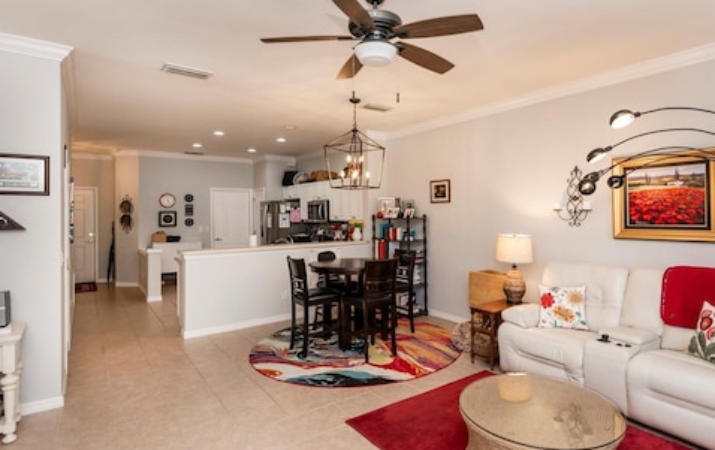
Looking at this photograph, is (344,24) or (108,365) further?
(108,365)

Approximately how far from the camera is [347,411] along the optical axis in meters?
3.17

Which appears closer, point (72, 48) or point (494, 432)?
point (494, 432)

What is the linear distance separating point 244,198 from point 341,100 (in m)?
5.43

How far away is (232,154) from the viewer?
29.9 feet

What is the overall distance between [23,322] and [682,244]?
516 cm

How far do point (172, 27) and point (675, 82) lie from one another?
3.92 m

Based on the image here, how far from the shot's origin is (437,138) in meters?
5.73

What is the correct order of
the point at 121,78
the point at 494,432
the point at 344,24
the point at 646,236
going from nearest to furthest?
the point at 494,432 → the point at 344,24 → the point at 646,236 → the point at 121,78

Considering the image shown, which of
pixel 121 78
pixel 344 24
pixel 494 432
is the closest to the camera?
pixel 494 432

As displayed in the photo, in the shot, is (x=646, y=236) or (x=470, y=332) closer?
(x=646, y=236)

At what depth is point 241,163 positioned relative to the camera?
9.67 meters

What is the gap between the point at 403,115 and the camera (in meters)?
5.48

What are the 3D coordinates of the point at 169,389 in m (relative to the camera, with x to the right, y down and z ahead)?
(-1.58, 1.41, 3.75)

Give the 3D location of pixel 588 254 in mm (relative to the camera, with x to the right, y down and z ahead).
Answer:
(2272, 294, 3915)

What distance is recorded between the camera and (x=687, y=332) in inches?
114

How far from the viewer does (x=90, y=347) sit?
4993mm

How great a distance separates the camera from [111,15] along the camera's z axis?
295 centimetres

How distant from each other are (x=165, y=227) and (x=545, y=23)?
26.5 ft

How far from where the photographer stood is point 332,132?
6586 mm

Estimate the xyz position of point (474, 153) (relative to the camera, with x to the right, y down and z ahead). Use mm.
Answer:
(1487, -898, 5173)

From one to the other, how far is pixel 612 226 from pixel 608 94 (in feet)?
4.05

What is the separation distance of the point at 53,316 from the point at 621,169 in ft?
16.0
